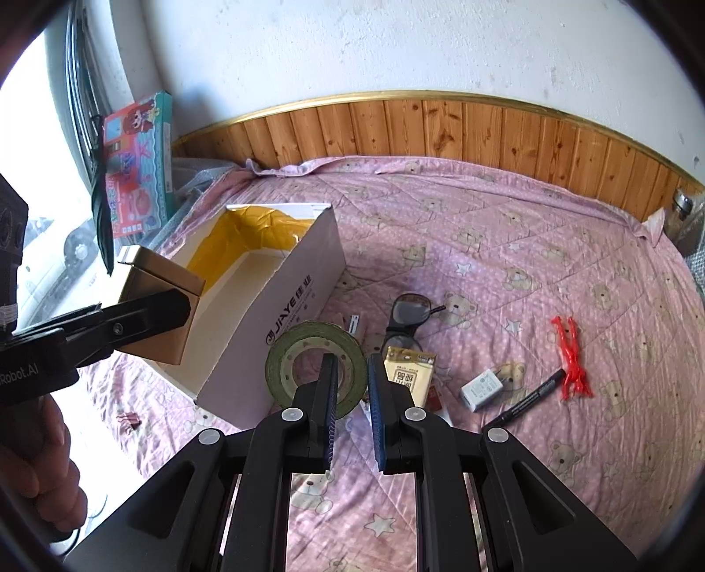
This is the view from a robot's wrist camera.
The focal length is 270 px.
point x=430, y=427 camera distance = 7.2 centimeters
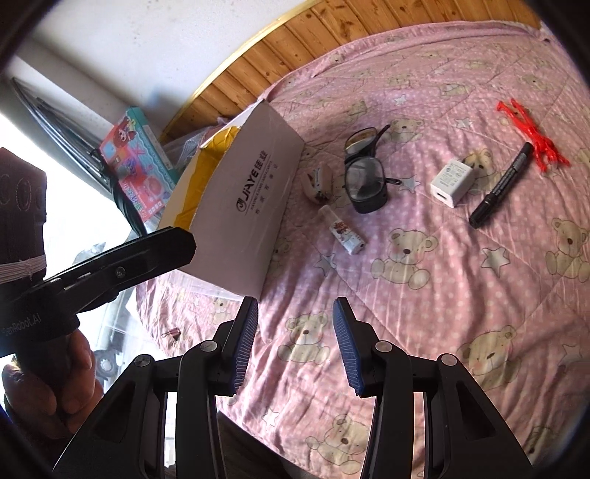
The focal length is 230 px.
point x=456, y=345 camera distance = 12.9 centimeters
